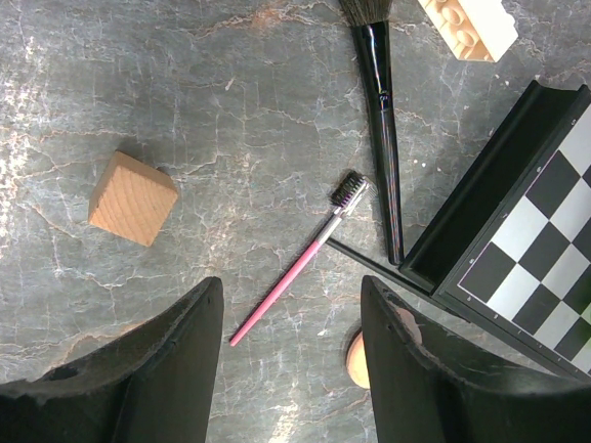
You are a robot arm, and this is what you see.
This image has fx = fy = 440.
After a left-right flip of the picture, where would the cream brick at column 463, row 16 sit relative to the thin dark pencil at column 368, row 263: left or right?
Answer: left
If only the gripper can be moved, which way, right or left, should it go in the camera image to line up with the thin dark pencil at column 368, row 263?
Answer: right
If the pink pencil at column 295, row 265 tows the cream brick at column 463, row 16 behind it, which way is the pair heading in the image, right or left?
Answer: left
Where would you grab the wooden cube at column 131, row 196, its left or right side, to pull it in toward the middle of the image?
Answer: right
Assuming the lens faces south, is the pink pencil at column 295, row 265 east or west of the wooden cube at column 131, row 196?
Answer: west
